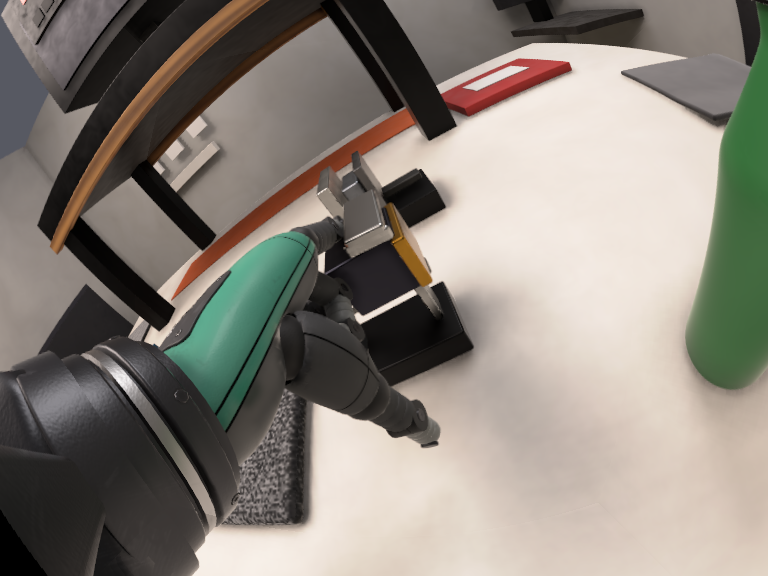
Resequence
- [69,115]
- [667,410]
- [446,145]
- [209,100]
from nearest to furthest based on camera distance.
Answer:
[667,410], [446,145], [209,100], [69,115]

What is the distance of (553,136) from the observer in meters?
0.386

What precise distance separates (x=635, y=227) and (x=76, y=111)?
285.7 centimetres

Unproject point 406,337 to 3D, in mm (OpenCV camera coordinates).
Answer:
(18, 41, 258)

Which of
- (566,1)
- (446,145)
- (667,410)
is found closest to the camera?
(667,410)

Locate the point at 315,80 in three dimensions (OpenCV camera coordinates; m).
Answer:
(-0.396, -1.200, 1.536)

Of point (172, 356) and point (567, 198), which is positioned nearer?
point (172, 356)

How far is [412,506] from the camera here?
18.3cm

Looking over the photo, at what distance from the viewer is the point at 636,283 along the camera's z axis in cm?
19.5

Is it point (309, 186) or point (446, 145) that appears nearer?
point (446, 145)

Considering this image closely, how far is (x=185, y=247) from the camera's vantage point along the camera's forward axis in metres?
2.078

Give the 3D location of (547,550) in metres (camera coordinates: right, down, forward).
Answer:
(0.094, 0.151, 0.120)

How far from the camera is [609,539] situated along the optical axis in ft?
0.342

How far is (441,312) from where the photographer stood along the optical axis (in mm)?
246

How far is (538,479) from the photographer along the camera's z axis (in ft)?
0.507

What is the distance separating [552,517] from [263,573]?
24.2cm

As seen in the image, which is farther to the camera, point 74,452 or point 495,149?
point 495,149

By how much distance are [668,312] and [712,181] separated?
0.609ft

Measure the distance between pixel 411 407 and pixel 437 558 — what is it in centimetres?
11.9

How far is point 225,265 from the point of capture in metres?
0.819

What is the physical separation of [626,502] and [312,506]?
232 mm

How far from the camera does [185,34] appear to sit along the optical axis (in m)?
0.382

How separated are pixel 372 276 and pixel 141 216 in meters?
2.499
